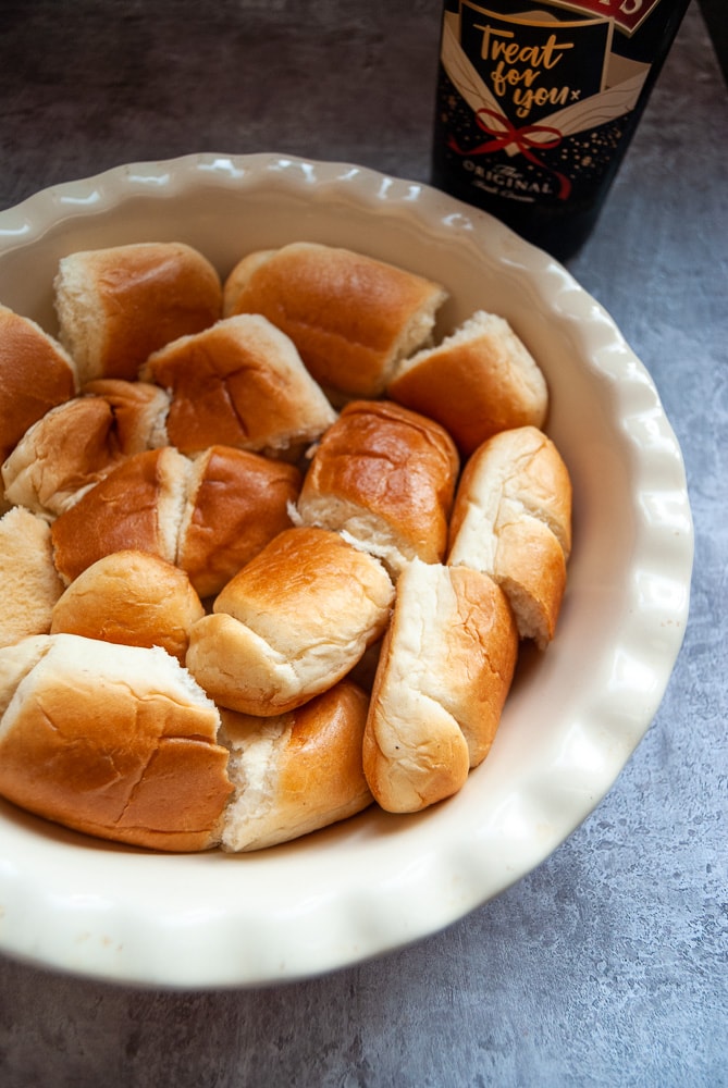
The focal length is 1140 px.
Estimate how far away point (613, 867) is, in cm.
43.0
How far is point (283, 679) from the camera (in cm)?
38.4
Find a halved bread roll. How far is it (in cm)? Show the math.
Position in the image: (437, 685)
Edges: (405, 812), (466, 568)
Span in pixels = √((466 − 405)² + (812 − 568)²) = 252 px
Actual span ≈ 8.5 cm
Distance = focal length × actual span / span in pixels = 1140 × 8.5 / 252 = 38.5 cm
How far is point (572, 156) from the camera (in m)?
0.449
